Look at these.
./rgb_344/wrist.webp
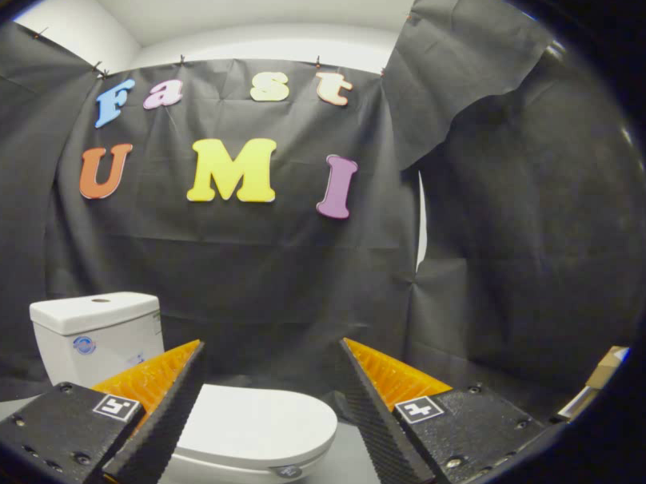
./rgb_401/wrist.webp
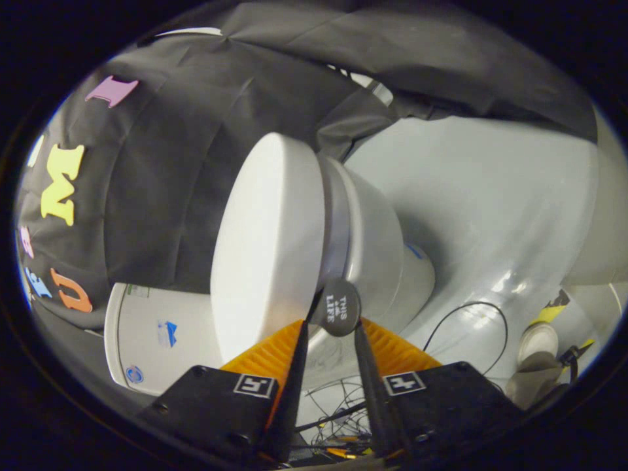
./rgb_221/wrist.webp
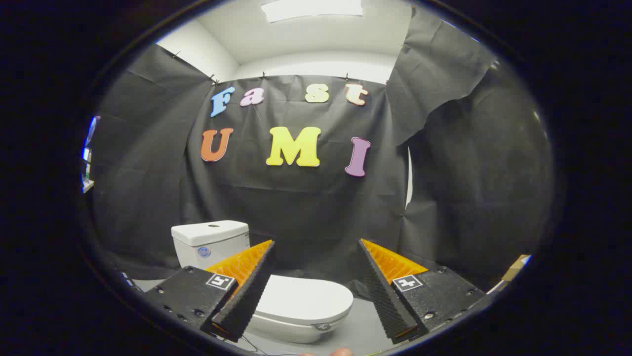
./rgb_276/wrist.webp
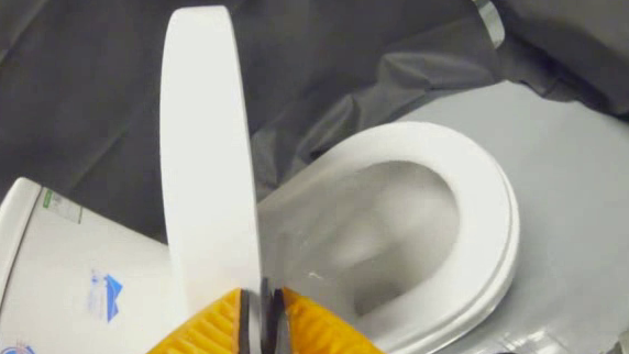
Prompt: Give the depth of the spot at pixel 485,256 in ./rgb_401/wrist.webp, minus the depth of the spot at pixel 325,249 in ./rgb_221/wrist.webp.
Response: -0.835 m

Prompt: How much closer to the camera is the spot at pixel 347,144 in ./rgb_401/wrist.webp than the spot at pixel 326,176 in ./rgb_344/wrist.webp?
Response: 0.286 m

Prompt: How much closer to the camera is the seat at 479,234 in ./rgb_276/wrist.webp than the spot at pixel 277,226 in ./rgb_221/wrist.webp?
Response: 0.806 m

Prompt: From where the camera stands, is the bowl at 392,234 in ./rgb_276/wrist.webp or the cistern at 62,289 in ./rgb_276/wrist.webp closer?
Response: the cistern

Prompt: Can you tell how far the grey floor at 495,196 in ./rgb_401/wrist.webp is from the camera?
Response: 0.315 m

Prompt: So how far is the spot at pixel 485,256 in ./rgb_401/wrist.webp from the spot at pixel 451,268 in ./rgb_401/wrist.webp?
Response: 0.087 m

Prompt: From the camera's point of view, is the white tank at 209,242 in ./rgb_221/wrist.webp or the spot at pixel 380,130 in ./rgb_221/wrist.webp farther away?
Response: the spot at pixel 380,130 in ./rgb_221/wrist.webp

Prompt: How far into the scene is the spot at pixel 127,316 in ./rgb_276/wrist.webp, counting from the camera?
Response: 0.391 m

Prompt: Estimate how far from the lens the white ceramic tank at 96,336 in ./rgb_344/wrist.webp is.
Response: 0.317 m

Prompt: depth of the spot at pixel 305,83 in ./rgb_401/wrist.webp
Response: 0.665 m

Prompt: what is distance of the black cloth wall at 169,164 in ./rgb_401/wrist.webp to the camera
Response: 0.706 m

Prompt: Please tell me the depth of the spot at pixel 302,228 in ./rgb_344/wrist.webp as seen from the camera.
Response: 1.156 m

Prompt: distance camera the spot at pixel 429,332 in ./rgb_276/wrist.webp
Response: 0.316 m

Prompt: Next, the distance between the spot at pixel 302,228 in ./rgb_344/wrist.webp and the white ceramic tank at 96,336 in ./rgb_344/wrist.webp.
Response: 0.948 m

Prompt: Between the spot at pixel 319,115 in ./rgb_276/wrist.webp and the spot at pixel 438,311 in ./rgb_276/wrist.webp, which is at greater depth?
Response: the spot at pixel 319,115 in ./rgb_276/wrist.webp

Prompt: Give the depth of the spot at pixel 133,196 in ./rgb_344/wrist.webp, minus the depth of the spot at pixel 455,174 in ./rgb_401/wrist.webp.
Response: 0.537 m

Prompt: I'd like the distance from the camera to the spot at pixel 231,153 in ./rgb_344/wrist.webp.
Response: 1.068 m

